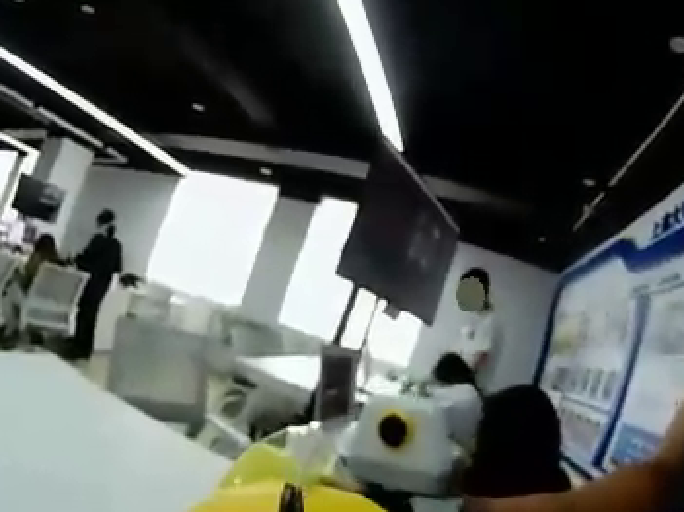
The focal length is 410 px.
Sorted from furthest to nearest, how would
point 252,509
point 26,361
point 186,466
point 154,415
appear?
point 154,415 > point 26,361 > point 186,466 > point 252,509

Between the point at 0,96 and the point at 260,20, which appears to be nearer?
the point at 260,20

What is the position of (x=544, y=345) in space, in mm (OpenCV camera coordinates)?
(2230, 920, 4043)

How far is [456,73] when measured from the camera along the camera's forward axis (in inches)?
95.35

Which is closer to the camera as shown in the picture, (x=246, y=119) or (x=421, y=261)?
(x=421, y=261)

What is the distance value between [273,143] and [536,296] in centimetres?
341.4

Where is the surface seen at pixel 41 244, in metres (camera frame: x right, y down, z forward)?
(-2.375, -0.143, 2.667)

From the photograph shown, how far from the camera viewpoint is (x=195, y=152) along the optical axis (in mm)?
5008

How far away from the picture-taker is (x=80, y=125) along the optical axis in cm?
476.6

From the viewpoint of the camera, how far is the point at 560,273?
437.8 cm

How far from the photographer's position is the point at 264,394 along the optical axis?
2247mm

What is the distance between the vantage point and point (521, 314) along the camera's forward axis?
4306mm

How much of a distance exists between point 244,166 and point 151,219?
5.140ft

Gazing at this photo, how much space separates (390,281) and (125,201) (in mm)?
5624

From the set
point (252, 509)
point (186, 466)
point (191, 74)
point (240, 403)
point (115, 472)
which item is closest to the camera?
point (252, 509)

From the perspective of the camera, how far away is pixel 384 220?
101.3 cm

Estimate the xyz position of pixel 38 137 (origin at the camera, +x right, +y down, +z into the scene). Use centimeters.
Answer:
(-481.8, -207.1, 515.9)

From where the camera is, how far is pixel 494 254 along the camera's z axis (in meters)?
4.585

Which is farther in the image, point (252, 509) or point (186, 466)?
point (186, 466)

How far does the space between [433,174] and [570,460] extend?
2.806 m

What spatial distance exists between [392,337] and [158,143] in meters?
3.743

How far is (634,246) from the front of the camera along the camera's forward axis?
244.2cm

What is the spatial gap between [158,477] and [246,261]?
4610 millimetres
